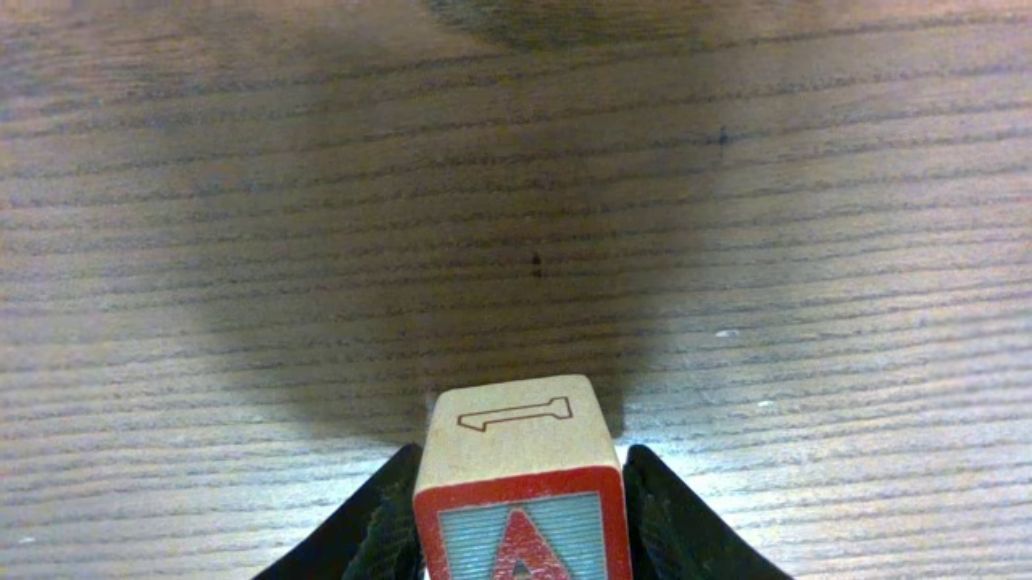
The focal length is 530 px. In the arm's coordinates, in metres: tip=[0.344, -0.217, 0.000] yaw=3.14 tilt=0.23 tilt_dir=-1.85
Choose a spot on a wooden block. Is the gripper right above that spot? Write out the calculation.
Wooden block: pixel (515, 427)
Spot straight below the gripper: (515, 475)
Gap right in the image: about -0.001 m
Gap up in the image: about 0.015 m
Image right, in the arm's axes = (cos(yaw), sin(yaw)) = (cos(3.14), sin(3.14)) = (-1.000, 0.002)
Image up, in the arm's axes = (-sin(yaw), cos(yaw)) = (-0.002, -1.000)
Move = gap right * image right + gap up * image up = -0.001 * (-1.000, 0.002) + 0.015 * (-0.002, -1.000) = (0.001, -0.015) m
Goal = tip + move = (0.344, -0.217) + (0.001, -0.015) = (0.345, -0.232) m
Length of the move = sqrt(0.001^2 + (-0.015)^2) = 0.015 m
Lined up (within 0.02 m)? 0.015 < 0.02, so yes
